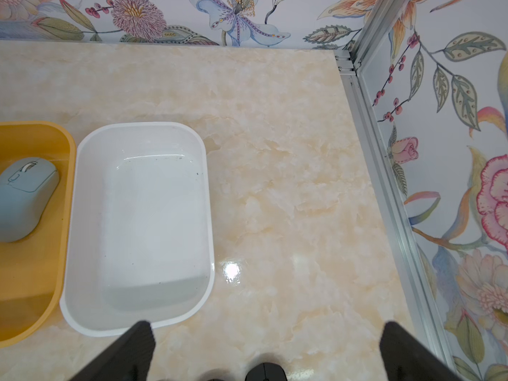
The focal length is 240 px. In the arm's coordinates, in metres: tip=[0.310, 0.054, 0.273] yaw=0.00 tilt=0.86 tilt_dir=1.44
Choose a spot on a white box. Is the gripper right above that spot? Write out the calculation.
White box: pixel (146, 239)
Where the gripper would land: (239, 316)
Error right in the image ≈ -0.140 m
Error up in the image ≈ 0.094 m
Image right, in the arm's axes = (cos(yaw), sin(yaw)) = (cos(0.00), sin(0.00)) = (1.000, 0.000)
Image up, in the arm's axes = (-sin(yaw), cos(yaw)) = (0.000, 1.000)
Move = error right × image right + error up × image up = -0.140 × (1.000, 0.000) + 0.094 × (0.000, 1.000) = (-0.140, 0.094) m
New position = tip + move = (0.310, 0.054) + (-0.140, 0.094) = (0.170, 0.148) m
Length of the move = √((-0.140)² + 0.094²) = 0.169 m
Lined up (within 0.02 m)? 0.169 ≥ 0.02, so no
